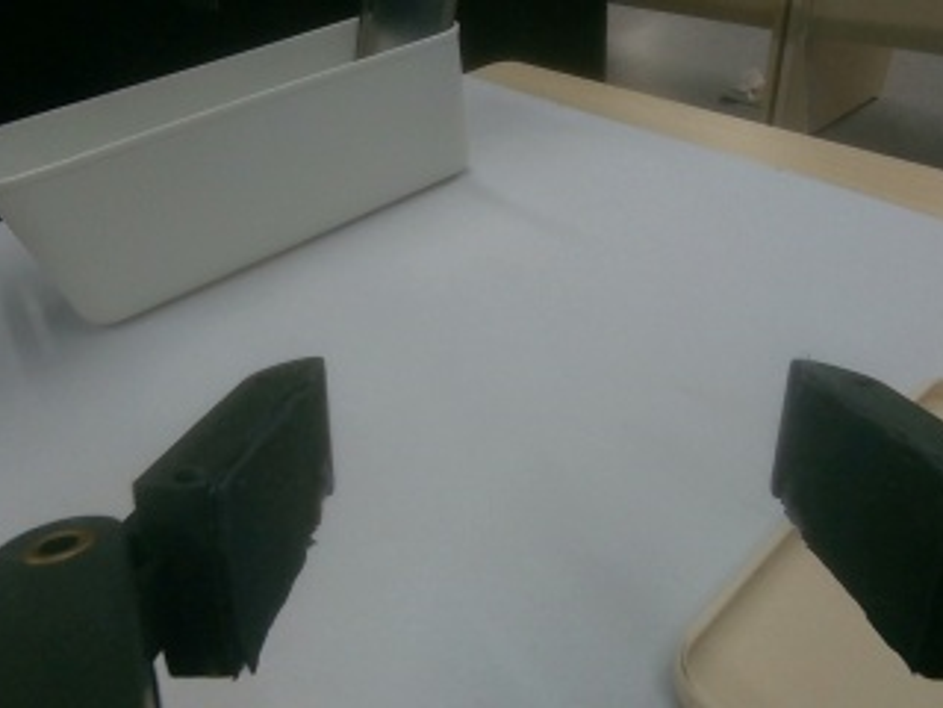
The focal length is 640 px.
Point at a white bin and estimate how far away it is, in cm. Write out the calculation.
Pixel: (151, 184)
Edges: (19, 235), (459, 102)
Span in the image = sqrt((459 - 19)^2 + (235 - 102)^2) = 460 px
True span ≈ 25.6 cm
Depth = focal length * true span / span in the image = 640 * 25.6 / 460 = 35.6 cm
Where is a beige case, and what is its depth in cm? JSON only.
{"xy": [782, 650], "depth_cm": 18.9}
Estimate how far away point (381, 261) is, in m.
0.379
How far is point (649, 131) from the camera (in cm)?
51.7
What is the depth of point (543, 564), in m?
0.221
